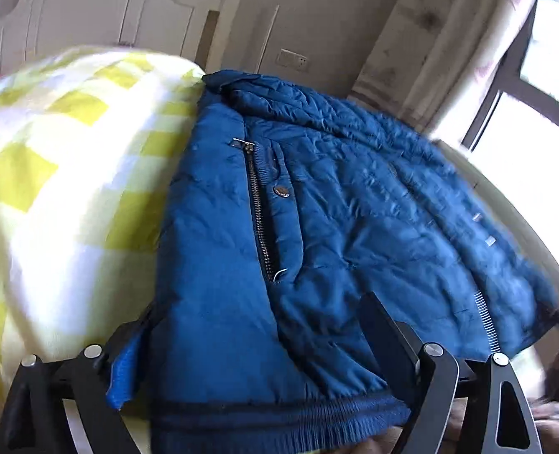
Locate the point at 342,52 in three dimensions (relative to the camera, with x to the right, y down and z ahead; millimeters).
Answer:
(337, -907, 1090)

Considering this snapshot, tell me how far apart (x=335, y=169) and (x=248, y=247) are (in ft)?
0.454

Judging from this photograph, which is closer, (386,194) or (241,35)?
(386,194)

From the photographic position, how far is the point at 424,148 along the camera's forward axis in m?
0.406

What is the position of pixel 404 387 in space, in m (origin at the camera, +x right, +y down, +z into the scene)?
(0.040, 0.051, 0.064)

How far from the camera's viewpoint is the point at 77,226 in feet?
0.382

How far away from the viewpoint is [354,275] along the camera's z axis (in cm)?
13.3

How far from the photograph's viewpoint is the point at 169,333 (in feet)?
0.266

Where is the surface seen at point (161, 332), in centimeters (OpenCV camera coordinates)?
(-4.3, 3.8, 8.1)

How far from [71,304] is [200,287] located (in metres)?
0.067

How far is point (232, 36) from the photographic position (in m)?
0.952

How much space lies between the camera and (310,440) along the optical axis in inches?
2.47

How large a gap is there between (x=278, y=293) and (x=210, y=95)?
298mm

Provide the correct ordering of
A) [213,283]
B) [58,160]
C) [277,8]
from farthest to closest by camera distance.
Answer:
[277,8]
[58,160]
[213,283]

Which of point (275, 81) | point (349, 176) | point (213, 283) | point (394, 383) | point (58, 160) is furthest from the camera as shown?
point (275, 81)

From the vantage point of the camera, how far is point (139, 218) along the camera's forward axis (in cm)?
14.5

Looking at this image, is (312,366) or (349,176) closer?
(312,366)

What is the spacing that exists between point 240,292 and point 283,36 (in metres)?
1.299

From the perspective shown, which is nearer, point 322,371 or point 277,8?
point 322,371

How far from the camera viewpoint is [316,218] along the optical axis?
6.57 inches

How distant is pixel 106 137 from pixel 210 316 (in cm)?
20.0

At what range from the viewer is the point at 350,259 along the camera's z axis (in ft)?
0.468

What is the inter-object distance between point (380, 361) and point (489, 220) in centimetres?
43.0
